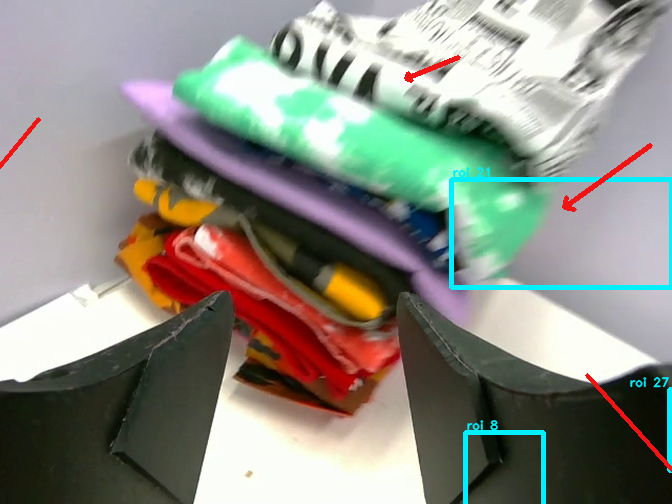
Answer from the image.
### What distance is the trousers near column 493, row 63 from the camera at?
370 mm

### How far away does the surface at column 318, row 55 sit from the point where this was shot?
279 mm

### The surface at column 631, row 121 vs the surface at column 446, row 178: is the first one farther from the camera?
yes

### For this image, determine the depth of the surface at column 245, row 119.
250 mm

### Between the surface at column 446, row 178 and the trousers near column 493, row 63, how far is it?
212 mm

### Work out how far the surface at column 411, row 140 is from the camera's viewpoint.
244 mm

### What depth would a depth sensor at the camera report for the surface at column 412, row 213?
253 mm

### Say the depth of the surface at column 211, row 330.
126 mm

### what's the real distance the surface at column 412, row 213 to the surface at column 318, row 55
128 mm

